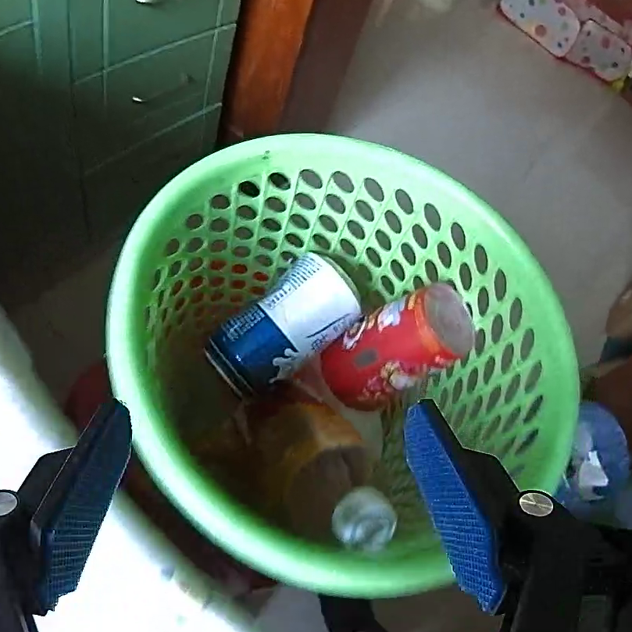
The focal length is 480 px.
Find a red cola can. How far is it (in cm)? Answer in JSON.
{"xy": [414, 337], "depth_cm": 31.2}
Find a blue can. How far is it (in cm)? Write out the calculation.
Pixel: (310, 308)
Edge pixels: (224, 378), (344, 274)
Size in the image = √((344 - 224)² + (378 - 274)²) = 159 px
Actual size ≈ 11.3 cm
Depth = focal length × actual size / size in the image = 480 × 11.3 / 159 = 34.1 cm
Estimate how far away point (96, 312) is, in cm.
102.4
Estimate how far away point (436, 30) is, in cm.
236.5
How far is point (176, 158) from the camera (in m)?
1.067
